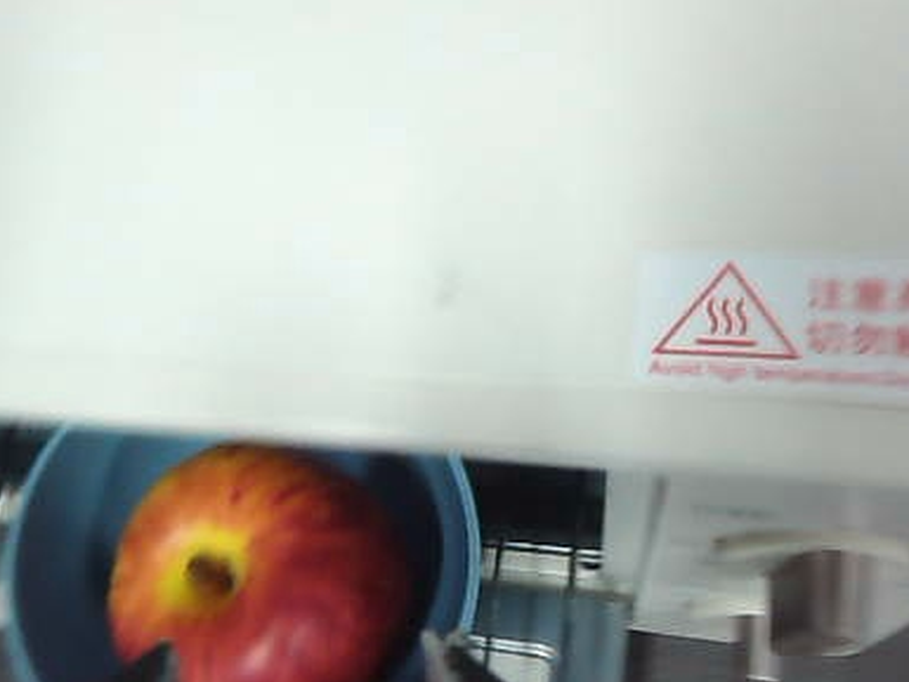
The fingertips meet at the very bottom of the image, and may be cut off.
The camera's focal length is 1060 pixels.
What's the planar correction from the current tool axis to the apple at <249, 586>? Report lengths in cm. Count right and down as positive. (-1.4, 4.0)
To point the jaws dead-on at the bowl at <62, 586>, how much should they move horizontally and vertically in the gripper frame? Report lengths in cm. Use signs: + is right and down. (-6.4, 5.7)
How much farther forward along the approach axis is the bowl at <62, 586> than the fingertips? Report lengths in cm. 13.1
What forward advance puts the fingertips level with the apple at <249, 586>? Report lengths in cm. 9.8
